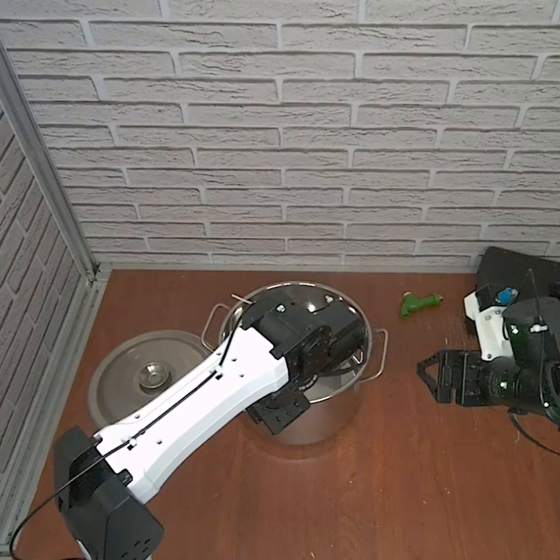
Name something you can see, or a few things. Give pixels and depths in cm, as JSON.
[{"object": "green plastic tap", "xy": [410, 303], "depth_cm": 115.5}]
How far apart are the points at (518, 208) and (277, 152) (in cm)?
53.3
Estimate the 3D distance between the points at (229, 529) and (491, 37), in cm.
91.7
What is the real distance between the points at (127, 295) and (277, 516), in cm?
61.2
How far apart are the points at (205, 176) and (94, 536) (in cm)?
79.5
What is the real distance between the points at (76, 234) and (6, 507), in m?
0.57
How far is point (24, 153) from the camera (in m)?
1.00
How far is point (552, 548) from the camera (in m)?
0.85
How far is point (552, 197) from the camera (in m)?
1.12
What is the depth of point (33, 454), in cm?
96.8
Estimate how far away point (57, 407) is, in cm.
102.0
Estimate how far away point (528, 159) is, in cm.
104.7
